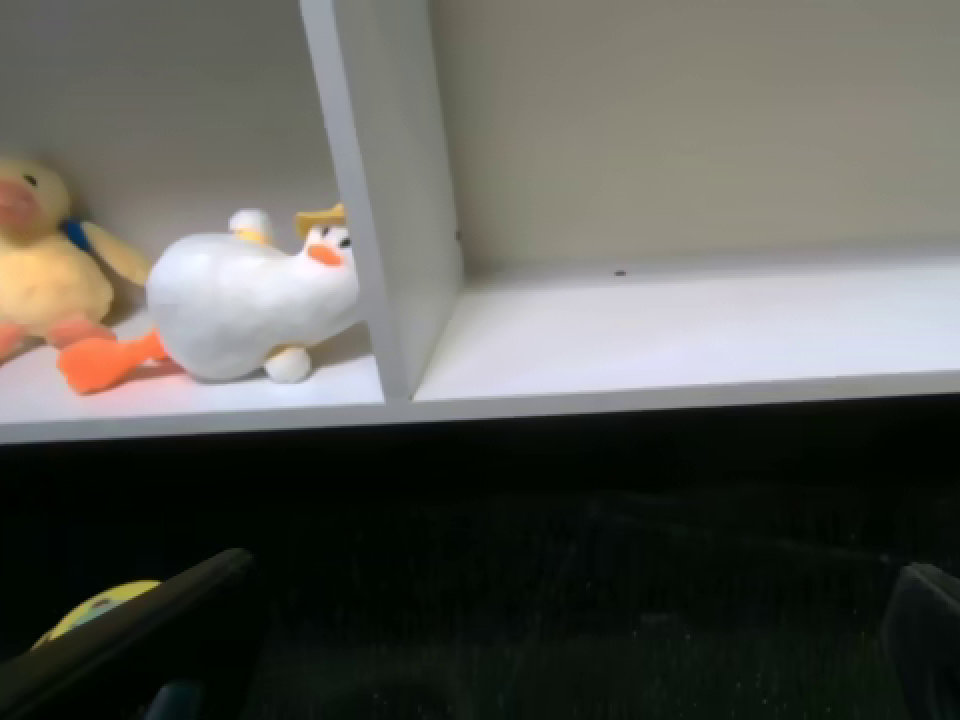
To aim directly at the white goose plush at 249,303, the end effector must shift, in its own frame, down.
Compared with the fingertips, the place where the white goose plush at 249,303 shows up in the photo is higher.
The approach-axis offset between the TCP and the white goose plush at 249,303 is 8.6 inches.
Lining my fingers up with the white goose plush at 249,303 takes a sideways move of 6.4 inches left.
